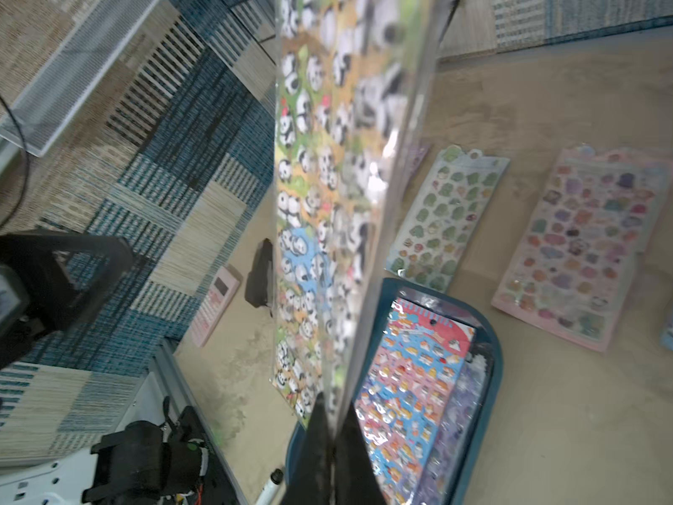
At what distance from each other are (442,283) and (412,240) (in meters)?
0.075

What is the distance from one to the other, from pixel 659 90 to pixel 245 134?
0.687m

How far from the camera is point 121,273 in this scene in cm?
17.5

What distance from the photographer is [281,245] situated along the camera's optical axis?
0.466 ft

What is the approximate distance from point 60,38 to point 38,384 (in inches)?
22.89

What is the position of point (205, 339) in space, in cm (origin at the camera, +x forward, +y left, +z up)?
(58.0, 27.2, -16.8)

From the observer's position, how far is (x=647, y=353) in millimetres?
243

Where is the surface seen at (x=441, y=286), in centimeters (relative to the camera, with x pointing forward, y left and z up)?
(36.0, -13.1, -4.0)

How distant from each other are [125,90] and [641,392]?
0.795 meters

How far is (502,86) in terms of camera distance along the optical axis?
1.410ft

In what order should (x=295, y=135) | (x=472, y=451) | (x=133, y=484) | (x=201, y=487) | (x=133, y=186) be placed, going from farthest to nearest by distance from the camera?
(x=133, y=186) → (x=201, y=487) → (x=133, y=484) → (x=472, y=451) → (x=295, y=135)

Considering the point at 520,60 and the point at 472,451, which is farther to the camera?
the point at 520,60

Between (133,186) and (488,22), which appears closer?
(488,22)

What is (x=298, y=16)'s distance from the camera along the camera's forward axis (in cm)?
9.9

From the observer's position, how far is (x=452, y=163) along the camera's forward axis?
0.422 metres

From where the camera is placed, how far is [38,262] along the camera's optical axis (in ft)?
0.556

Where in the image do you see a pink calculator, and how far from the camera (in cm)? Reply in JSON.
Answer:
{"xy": [216, 301], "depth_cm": 59.8}

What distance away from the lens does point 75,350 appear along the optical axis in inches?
22.33
